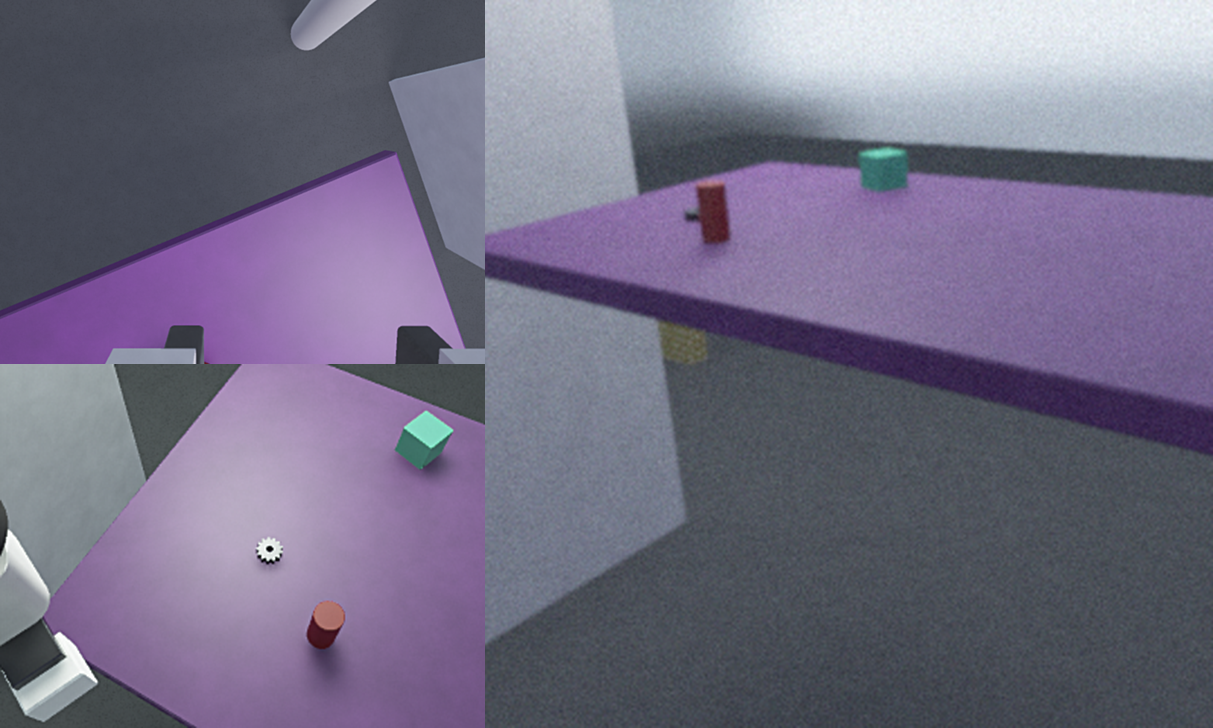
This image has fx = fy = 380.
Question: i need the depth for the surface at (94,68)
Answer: The camera sees the surface at (94,68) at a depth of 1050 millimetres.

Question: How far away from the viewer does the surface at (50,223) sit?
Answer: The distance from the camera to the surface at (50,223) is 1113 millimetres.

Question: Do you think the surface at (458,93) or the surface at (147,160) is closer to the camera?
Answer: Looking at the surface at (458,93) and the surface at (147,160), what sits nearer the lens is the surface at (458,93).

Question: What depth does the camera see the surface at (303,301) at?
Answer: The estimated depth of the surface at (303,301) from the camera is 401 millimetres.

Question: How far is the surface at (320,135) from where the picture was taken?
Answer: The estimated depth of the surface at (320,135) from the camera is 1115 millimetres.

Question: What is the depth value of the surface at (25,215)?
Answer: The camera depth at the surface at (25,215) is 1105 millimetres.

